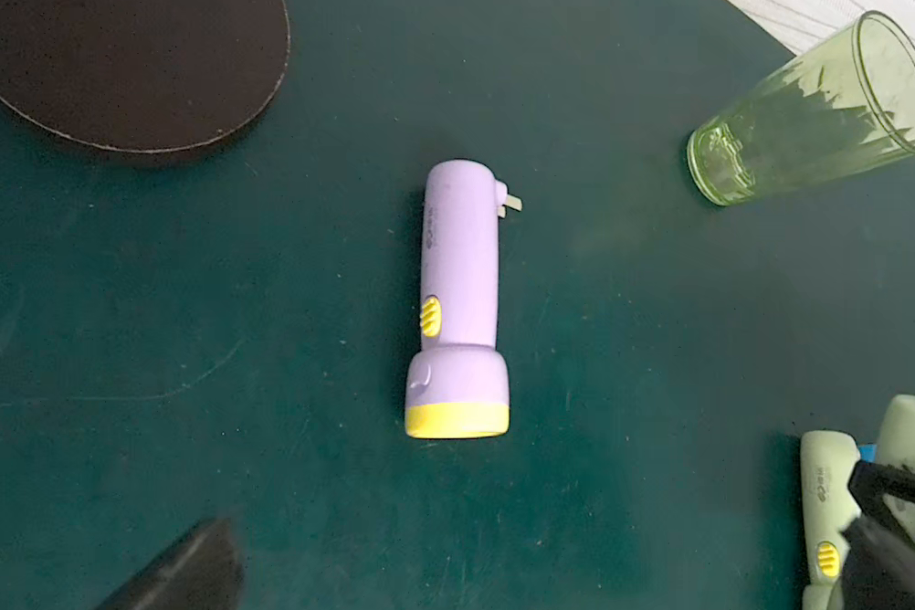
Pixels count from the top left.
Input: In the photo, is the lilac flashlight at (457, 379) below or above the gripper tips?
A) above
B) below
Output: A)
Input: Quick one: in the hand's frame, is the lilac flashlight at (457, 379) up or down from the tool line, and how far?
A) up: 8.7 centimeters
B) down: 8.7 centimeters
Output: B)
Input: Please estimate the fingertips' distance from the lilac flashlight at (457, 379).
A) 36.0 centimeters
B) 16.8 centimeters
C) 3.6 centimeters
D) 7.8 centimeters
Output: B)
